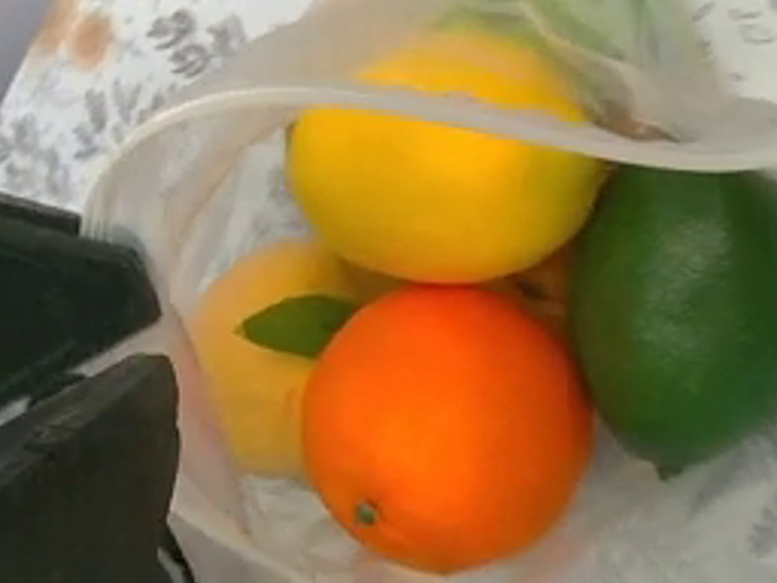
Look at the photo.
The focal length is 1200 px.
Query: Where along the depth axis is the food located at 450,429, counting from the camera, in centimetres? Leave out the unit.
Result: 28.6
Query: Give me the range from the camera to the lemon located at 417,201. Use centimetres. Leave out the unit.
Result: 29.0
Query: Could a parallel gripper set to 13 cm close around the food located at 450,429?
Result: yes
